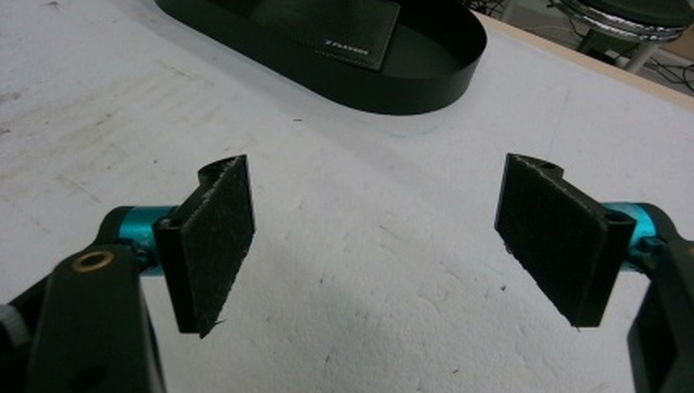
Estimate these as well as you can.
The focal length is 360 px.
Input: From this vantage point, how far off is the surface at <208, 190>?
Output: 8.6 centimetres
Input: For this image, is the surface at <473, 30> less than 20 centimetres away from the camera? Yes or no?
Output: no
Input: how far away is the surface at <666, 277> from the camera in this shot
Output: 6.8 centimetres
